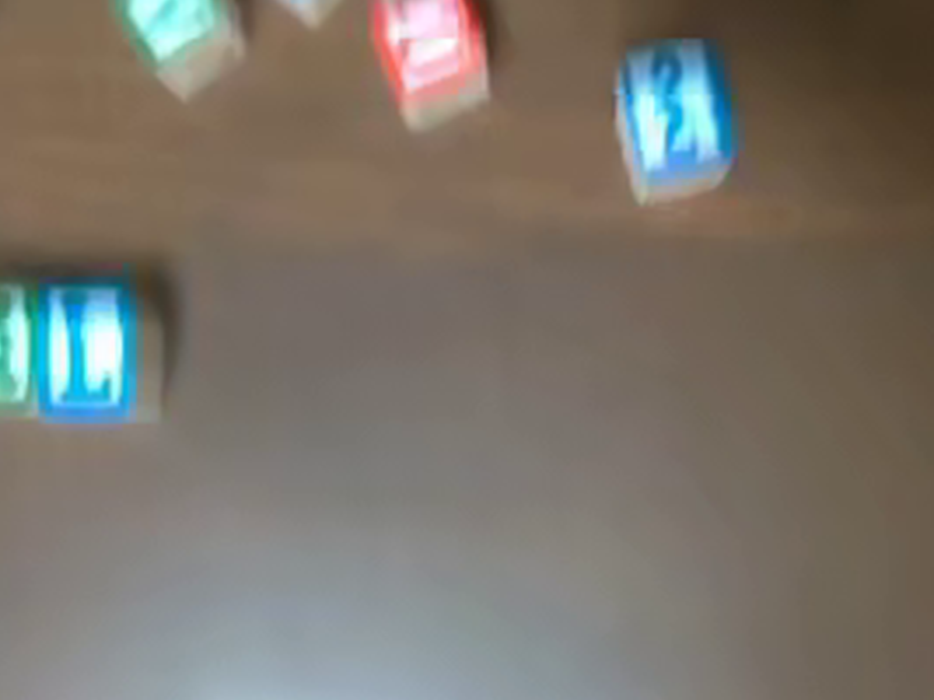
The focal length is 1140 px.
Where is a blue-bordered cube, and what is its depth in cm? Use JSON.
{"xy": [96, 348], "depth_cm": 35.1}
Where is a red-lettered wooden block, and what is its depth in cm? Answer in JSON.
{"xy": [432, 43], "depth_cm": 36.0}
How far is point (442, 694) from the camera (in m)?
0.354
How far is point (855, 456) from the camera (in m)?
0.357
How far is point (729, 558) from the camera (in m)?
0.355
